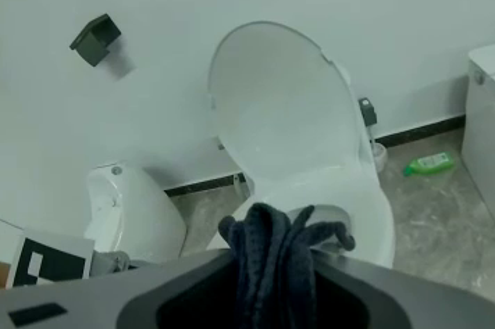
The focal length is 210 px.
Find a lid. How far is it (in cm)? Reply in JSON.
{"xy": [284, 110], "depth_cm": 49.5}
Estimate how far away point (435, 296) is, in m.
0.050
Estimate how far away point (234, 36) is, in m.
0.405
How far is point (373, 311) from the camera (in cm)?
5.1
